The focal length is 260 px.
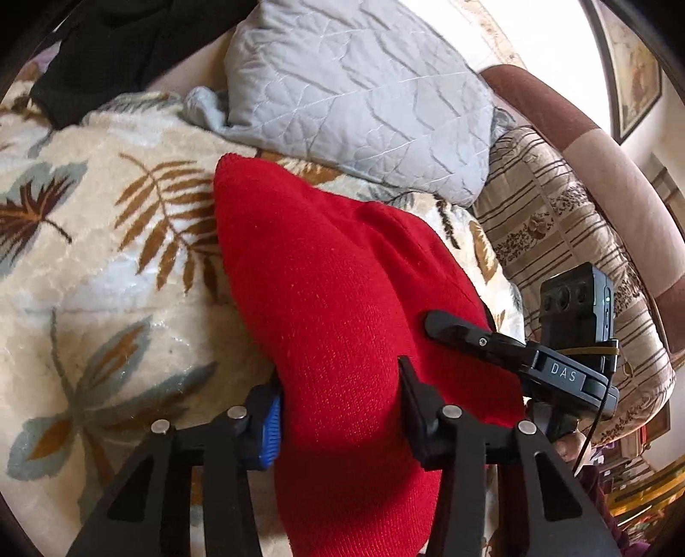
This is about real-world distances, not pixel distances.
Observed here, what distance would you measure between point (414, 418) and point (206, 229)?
0.190 metres

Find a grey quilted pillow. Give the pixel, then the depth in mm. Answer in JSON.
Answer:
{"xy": [364, 99], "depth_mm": 254}

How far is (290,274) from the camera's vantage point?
109mm

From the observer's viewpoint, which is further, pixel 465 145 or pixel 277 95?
pixel 465 145

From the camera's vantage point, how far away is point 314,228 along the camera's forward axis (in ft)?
0.421

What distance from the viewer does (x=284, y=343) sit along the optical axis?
0.097m

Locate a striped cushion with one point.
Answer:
(570, 257)

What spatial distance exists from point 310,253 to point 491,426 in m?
0.101

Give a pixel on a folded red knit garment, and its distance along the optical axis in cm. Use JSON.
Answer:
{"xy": [334, 300], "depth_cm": 10.4}

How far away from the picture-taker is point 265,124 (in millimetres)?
217

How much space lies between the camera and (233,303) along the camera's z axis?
170 mm

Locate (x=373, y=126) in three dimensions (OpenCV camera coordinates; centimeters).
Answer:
(4.0, -20.9, 27.7)

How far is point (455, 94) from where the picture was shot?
350 mm

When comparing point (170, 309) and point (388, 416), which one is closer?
point (388, 416)

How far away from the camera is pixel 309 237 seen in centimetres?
12.2

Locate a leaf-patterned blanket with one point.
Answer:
(107,274)

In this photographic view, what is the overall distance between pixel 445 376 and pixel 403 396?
69mm

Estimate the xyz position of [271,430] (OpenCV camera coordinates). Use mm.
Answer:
(-23, 44, 75)

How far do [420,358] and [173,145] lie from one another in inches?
11.23

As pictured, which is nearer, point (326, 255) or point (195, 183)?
point (326, 255)

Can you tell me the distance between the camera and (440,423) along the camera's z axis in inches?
2.90

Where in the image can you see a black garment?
[107,47]
